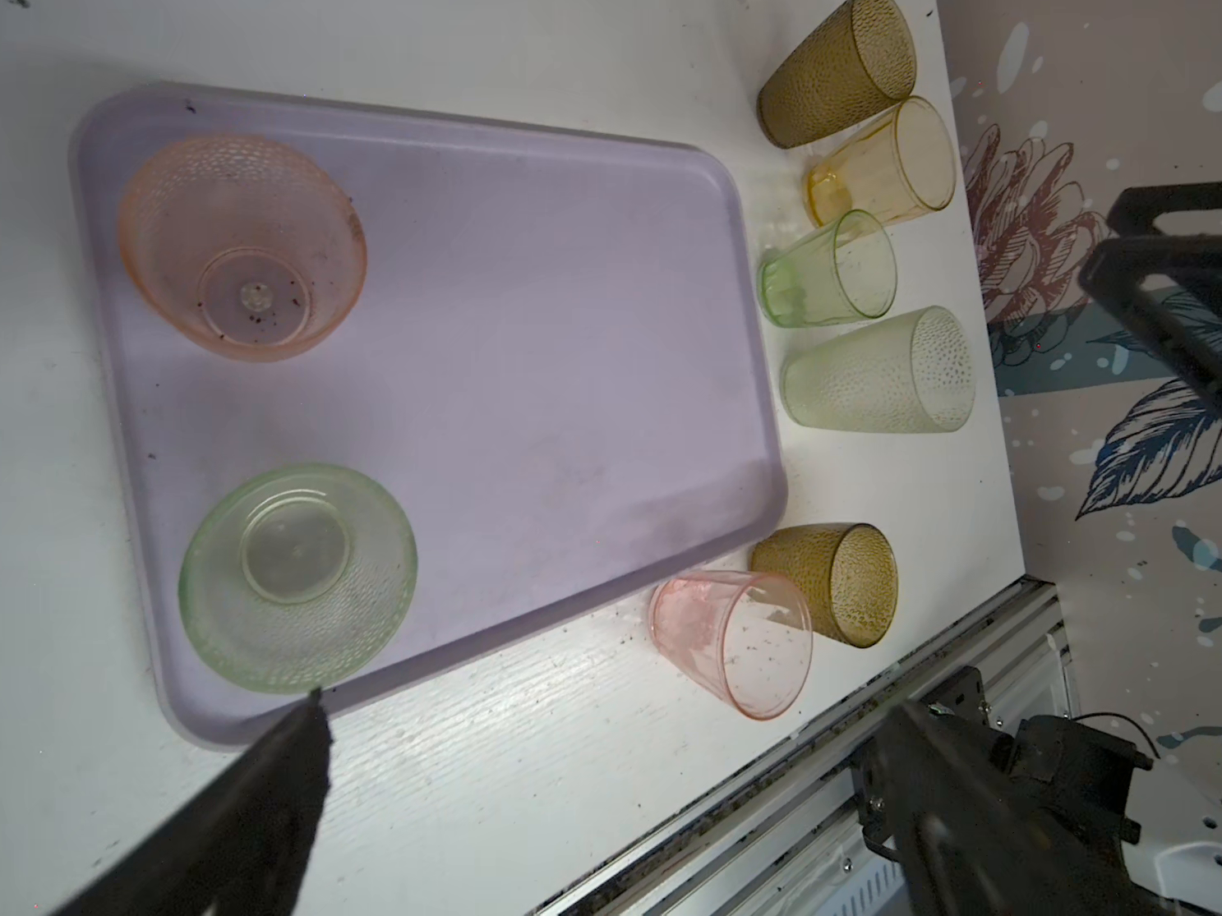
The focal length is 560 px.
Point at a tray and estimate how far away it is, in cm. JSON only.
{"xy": [537, 376], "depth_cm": 33.3}
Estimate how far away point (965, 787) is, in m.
0.074
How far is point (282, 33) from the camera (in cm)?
27.8
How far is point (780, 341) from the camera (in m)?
0.454
